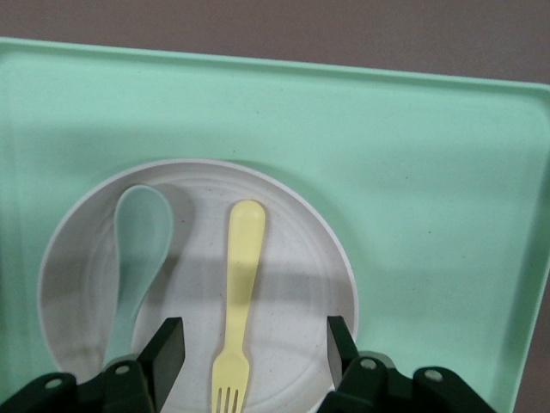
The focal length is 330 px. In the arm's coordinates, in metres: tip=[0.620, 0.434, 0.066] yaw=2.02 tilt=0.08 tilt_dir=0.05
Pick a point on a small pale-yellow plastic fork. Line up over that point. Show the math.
Small pale-yellow plastic fork: pixel (240, 301)
Going straight down, the gripper lands at: (262, 280)
Error right in the image ≈ -0.015 m
Error up in the image ≈ -0.012 m
Image right, in the arm's axes = (cos(yaw), sin(yaw)) = (cos(2.02), sin(2.02)) = (-0.434, 0.901)
Image up, in the arm's axes = (-sin(yaw), cos(yaw)) = (-0.901, -0.434)
Move = error right × image right + error up × image up = -0.015 × (-0.434, 0.901) + (-0.012) × (-0.901, -0.434) = (0.017, -0.008) m
Target = tip + move = (0.620, 0.434) + (0.017, -0.008) = (0.637, 0.426) m
Length of the move = √(0.017² + (-0.008)²) = 0.019 m
Already lined up (within 0.02 m)? 0.019 < 0.02, so yes
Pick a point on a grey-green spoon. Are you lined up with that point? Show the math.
Grey-green spoon: pixel (137, 249)
Going straight down, the gripper lands at: (262, 280)
Error right in the image ≈ -0.076 m
Error up in the image ≈ 0.027 m
Image right, in the arm's axes = (cos(yaw), sin(yaw)) = (cos(2.02), sin(2.02)) = (-0.434, 0.901)
Image up, in the arm's axes = (-sin(yaw), cos(yaw)) = (-0.901, -0.434)
Move = error right × image right + error up × image up = -0.076 × (-0.434, 0.901) + 0.027 × (-0.901, -0.434) = (0.009, -0.080) m
Target = tip + move = (0.620, 0.434) + (0.009, -0.080) = (0.629, 0.354) m
Length of the move = √(0.009² + (-0.080)²) = 0.081 m
Lined up (within 0.02 m)? 0.081 ≥ 0.02, so no
